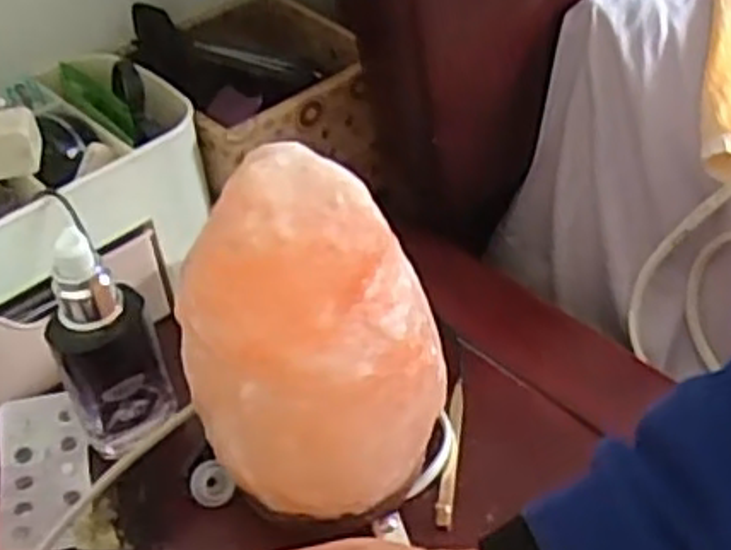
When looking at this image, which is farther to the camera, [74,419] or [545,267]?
[545,267]

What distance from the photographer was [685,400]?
342 millimetres

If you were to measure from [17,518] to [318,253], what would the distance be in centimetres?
22.2

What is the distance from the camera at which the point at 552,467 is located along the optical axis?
465 mm

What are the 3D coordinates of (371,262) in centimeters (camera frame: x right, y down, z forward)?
(0.3, -0.5, 36.3)

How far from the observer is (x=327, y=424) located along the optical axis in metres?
0.38

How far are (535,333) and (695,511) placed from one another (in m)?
0.23

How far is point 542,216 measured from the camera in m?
0.62

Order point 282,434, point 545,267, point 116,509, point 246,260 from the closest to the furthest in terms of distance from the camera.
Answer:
1. point 246,260
2. point 282,434
3. point 116,509
4. point 545,267

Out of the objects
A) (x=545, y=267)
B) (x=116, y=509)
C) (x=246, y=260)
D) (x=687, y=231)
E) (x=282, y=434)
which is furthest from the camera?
(x=545, y=267)

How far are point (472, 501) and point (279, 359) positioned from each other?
0.15 m

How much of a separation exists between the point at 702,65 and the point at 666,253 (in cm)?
11.5

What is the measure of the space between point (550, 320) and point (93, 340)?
255 mm

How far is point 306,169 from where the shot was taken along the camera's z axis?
352 millimetres

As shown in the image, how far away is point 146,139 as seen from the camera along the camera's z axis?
489 millimetres

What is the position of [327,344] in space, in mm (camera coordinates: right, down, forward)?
(-14, 25, 351)

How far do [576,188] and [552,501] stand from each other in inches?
11.22

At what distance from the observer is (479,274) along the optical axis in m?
0.58

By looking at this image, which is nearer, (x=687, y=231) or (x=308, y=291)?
(x=308, y=291)

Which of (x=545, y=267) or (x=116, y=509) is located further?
(x=545, y=267)

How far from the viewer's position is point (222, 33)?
59.8 cm

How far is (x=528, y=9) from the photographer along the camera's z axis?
0.57 m

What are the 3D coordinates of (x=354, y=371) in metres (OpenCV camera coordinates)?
(-0.004, 0.036, 0.364)
